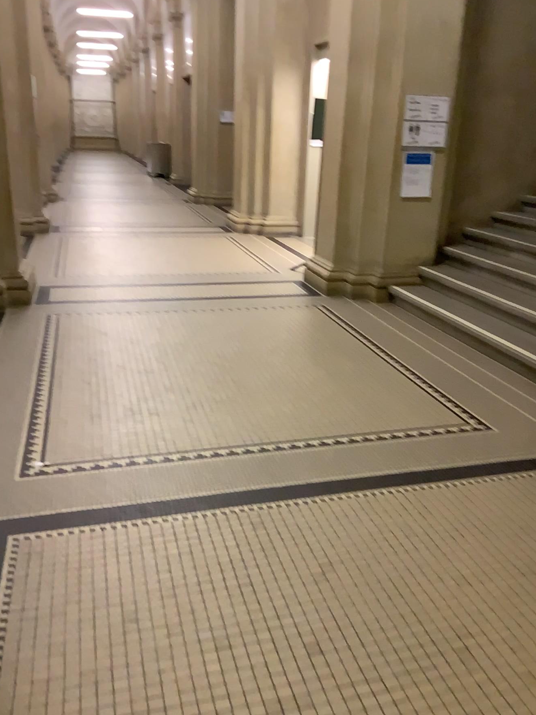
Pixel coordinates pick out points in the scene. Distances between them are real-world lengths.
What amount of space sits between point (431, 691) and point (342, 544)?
2.33ft

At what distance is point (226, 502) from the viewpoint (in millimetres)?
2745

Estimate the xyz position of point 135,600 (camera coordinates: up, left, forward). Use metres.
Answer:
(-0.81, 0.44, 2.15)

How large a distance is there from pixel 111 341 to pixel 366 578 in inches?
115

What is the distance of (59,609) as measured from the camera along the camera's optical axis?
2.10m

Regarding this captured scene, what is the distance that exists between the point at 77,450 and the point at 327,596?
4.91ft

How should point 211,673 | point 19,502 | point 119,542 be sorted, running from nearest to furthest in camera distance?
point 211,673 < point 119,542 < point 19,502

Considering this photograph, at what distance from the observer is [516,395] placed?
3.94 metres

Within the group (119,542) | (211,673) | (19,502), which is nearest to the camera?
(211,673)

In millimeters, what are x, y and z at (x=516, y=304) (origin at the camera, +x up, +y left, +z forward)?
(404, -1896, 4937)

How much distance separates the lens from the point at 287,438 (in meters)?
3.33

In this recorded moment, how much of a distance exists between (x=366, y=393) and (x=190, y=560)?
6.20 ft

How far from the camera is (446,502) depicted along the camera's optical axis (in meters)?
2.81

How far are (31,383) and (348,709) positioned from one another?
2.79 metres

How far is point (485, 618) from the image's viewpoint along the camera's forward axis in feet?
7.00

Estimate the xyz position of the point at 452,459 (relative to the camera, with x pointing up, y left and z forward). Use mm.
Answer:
(-502, -903, 3170)

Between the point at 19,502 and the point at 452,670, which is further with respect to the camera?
the point at 19,502

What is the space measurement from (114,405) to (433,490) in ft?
5.90

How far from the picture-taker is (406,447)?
10.8 feet

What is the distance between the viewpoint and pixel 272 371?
13.9 feet

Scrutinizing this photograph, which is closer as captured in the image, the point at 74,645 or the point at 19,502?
the point at 74,645

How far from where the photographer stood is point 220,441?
10.7 feet
